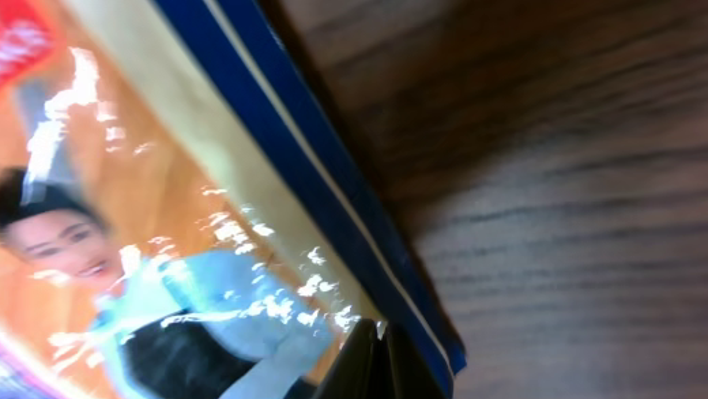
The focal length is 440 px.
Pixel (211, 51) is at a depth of 8.5 centimeters.
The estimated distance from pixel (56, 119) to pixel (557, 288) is 12.0 centimeters.
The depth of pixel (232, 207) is 10.3 centimeters.
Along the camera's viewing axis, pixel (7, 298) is 12.9 centimeters out.
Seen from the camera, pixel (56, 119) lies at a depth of 9.9 centimeters.
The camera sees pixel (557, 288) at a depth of 10.4 centimeters.
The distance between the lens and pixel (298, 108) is 9.0 centimeters.
